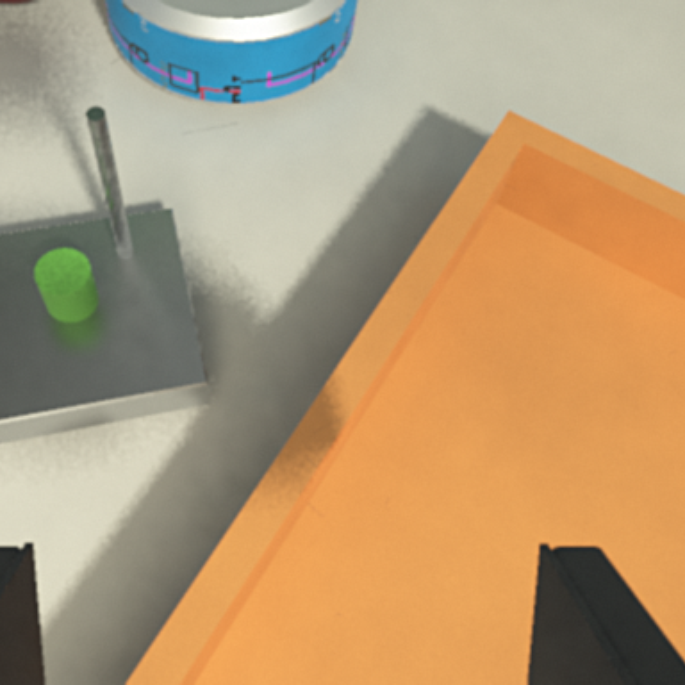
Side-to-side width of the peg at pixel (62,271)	0.5 in
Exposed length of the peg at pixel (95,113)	2.1 in
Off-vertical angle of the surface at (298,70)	0 degrees
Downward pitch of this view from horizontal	62 degrees
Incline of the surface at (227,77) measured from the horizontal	90 degrees
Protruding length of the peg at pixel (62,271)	0.6 in
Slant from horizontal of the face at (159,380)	1 degree
